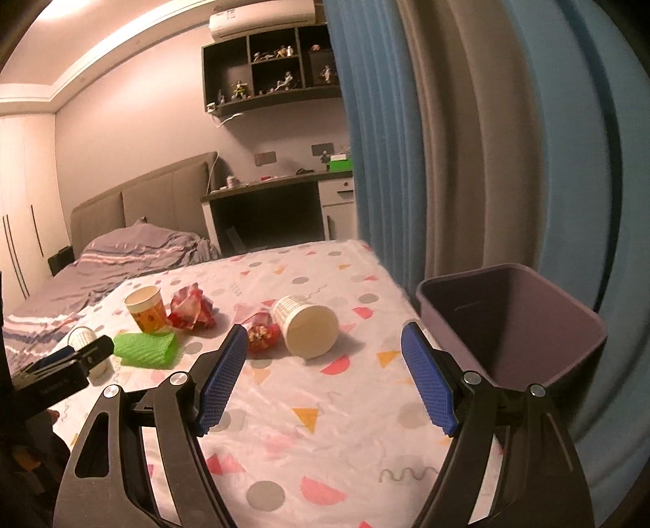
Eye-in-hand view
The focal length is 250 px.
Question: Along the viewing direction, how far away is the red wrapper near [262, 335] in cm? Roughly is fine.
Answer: about 29 cm

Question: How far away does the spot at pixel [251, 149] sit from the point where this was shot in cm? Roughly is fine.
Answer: about 179 cm

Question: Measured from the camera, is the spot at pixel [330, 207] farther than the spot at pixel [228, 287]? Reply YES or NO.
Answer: YES

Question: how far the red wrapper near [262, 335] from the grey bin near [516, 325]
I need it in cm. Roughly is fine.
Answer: about 43 cm

